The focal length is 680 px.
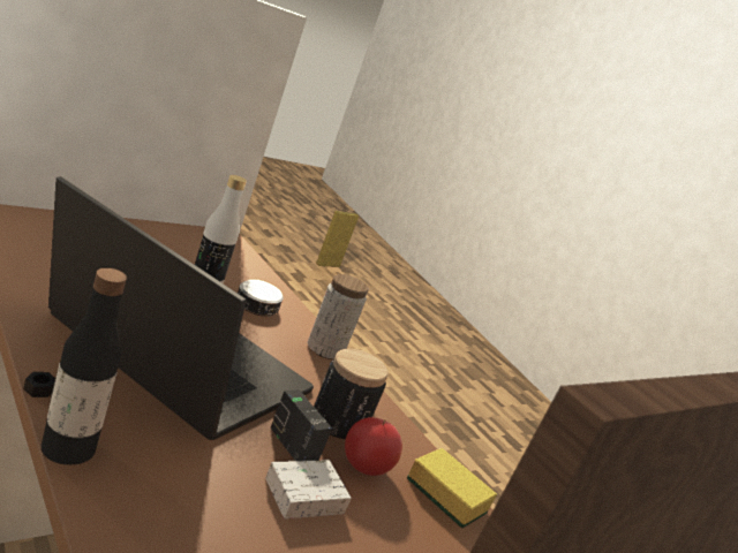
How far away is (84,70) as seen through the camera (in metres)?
1.268

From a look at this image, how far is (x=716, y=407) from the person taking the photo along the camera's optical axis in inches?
11.06

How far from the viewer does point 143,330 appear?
0.910m

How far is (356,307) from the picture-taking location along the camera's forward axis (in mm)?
1175

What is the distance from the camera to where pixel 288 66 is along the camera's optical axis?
4.883 ft

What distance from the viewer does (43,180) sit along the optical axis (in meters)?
1.324

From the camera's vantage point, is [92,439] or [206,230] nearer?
[92,439]

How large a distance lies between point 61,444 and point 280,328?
1.745 ft

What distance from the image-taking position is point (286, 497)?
81.8cm

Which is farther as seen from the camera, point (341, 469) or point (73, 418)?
point (341, 469)

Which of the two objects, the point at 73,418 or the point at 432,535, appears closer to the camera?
the point at 73,418

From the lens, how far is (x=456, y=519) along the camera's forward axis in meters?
0.925

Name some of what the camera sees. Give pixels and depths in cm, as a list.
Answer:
- jar [351,389]: 97.1 cm
- sponge [451,487]: 93.3 cm
- bottle [221,232]: 119.8 cm

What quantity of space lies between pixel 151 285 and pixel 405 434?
46.1 cm

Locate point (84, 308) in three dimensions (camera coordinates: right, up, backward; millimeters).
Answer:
(-406, -45, -974)

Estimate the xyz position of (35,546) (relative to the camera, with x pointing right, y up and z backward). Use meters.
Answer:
(-0.844, -0.684, -1.725)

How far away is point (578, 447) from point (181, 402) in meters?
0.754

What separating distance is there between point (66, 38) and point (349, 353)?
775mm
